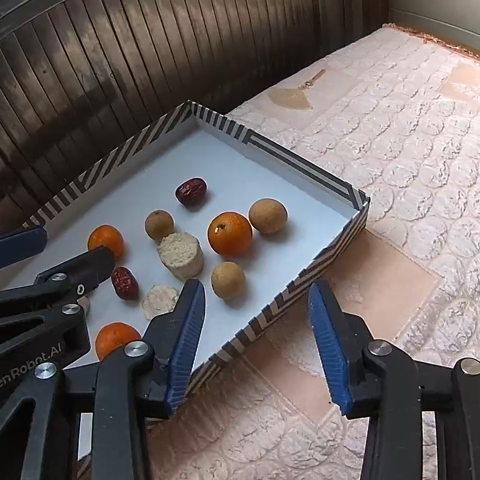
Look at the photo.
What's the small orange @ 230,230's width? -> 3.2 cm
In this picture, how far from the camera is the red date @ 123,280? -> 21.9 cm
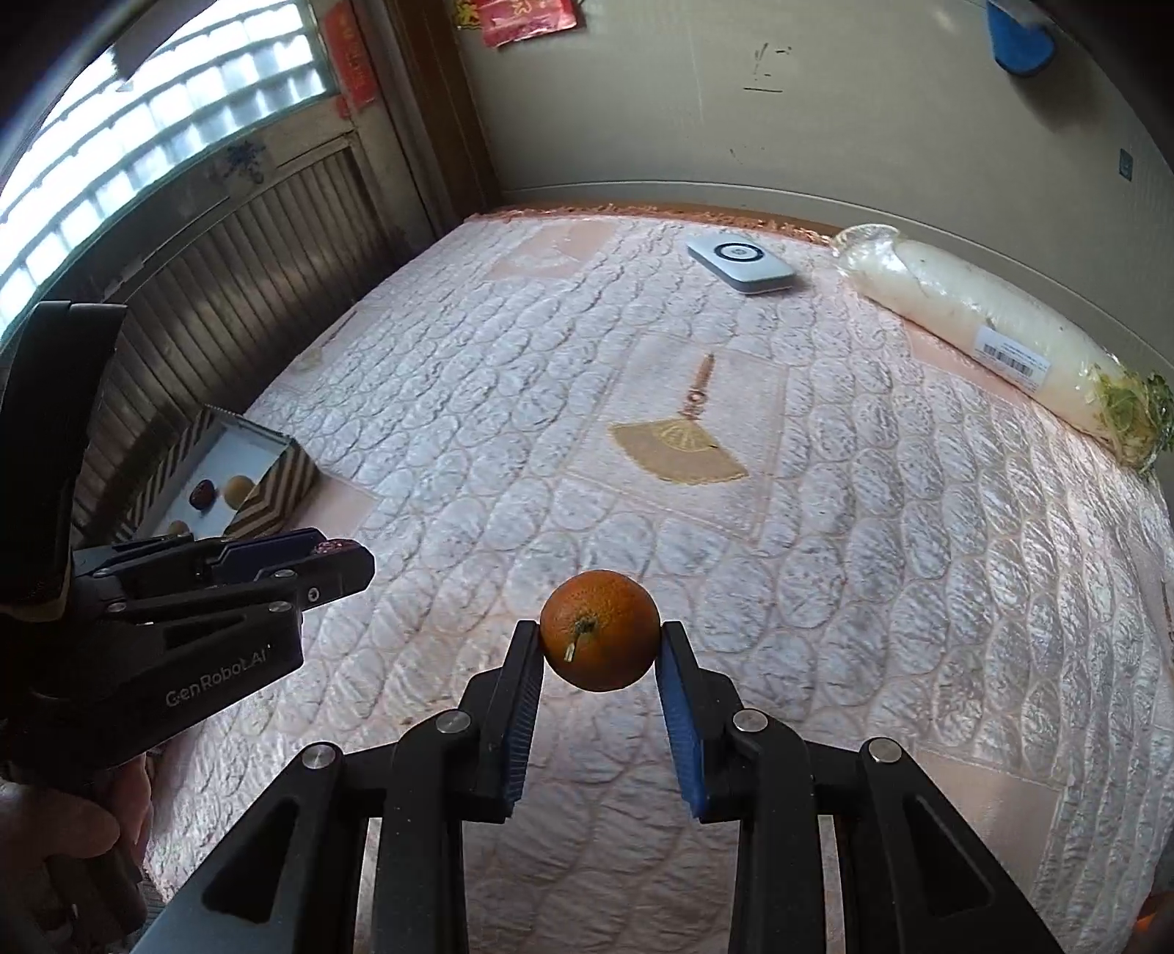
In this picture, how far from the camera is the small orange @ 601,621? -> 10.9 cm
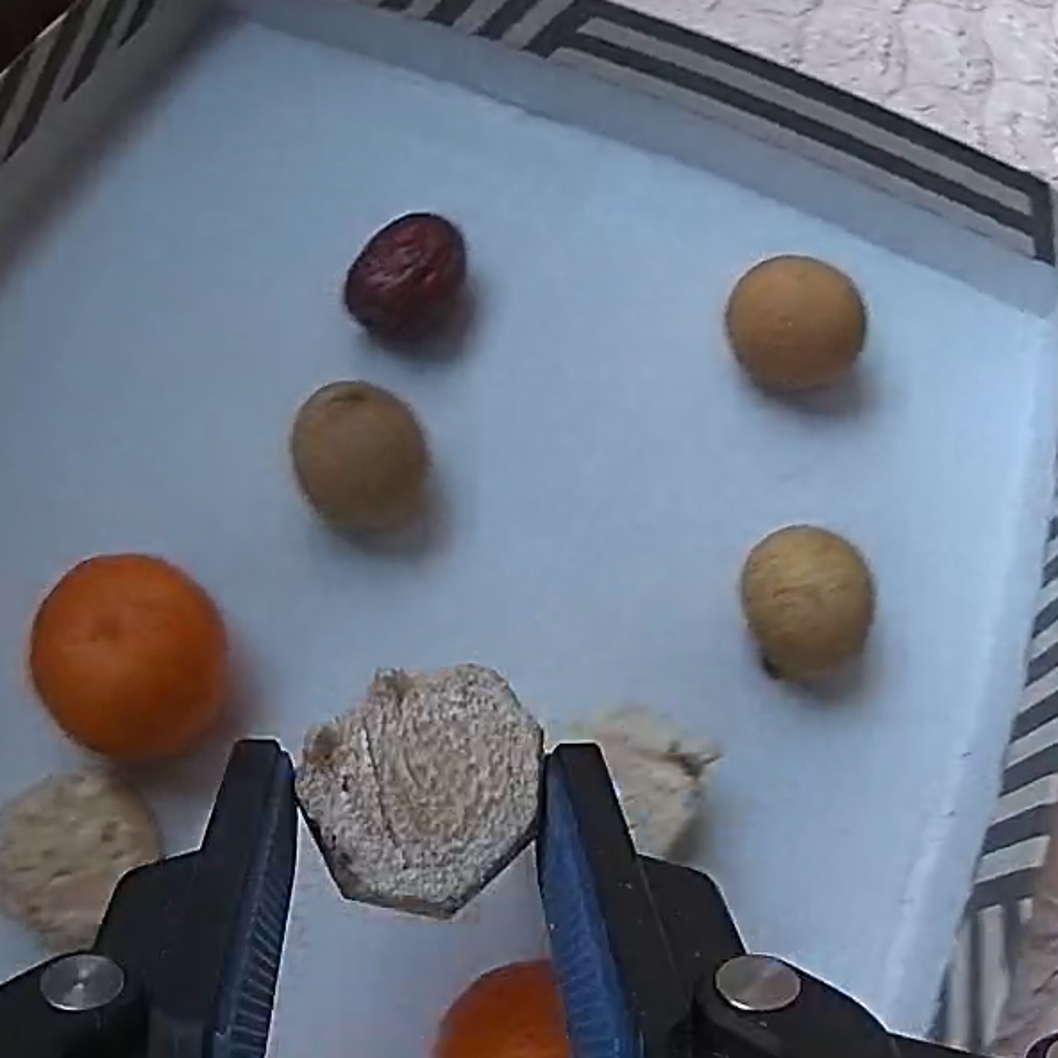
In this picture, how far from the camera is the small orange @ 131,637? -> 15.9 cm
